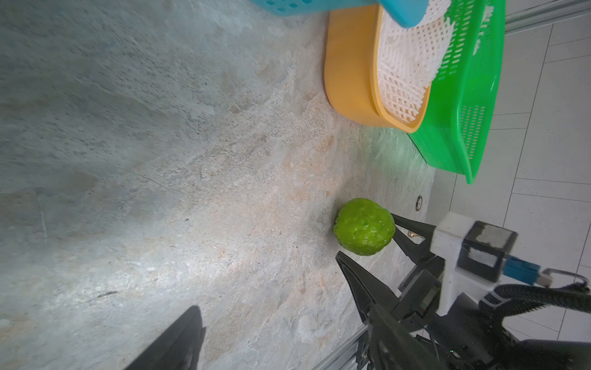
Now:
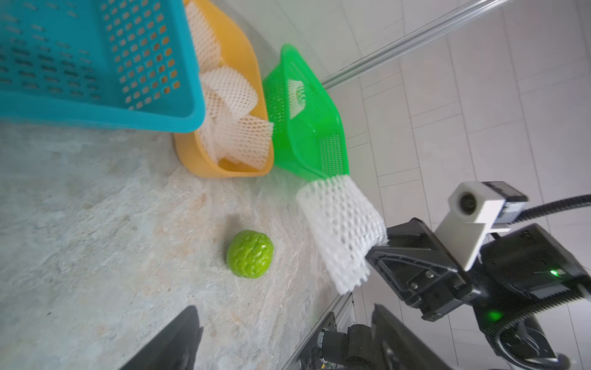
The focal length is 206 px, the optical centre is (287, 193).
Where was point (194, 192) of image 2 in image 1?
[325, 130]
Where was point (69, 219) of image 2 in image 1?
[217, 120]
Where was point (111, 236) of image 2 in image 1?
[248, 154]
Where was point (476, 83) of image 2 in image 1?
out of view
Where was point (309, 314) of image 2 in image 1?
hidden
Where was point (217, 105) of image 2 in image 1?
hidden
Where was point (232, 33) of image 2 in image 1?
out of view
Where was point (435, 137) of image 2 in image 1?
out of view
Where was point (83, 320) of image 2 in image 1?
[210, 237]
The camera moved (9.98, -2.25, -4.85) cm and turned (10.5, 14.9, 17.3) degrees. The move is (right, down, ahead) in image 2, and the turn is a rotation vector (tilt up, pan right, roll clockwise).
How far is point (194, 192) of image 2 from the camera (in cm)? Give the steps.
Match in image 1: (325, 130)
Lens distortion: small
With the camera's turn undone = (325, 130) rotated by (-10.5, -14.9, -17.3) degrees = (257, 169)
Shift in x = 257 - 194 = 63 px
Pixels from centre = 257 - 287 = -30 px
Depth = (focal length * move right - pixels from centre * move ahead) / shift = (206 * 9.98 - (-30) * (-4.85)) / 63 = (2055.88 - 145.5) / 63 = 1910.38 / 63 = 30.3 cm
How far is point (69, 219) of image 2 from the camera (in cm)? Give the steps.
Match in image 1: (217, 120)
Lens distortion: small
With the camera's turn undone = (217, 120) rotated by (-10.5, -14.9, -17.3) degrees = (139, 187)
Shift in x = 139 - 69 = 70 px
Pixels from centre = 139 - 287 = -148 px
Depth = (focal length * move right - pixels from centre * move ahead) / shift = (206 * 9.98 - (-148) * (-4.85)) / 70 = (2055.88 - 717.8) / 70 = 1338.08 / 70 = 19.1 cm
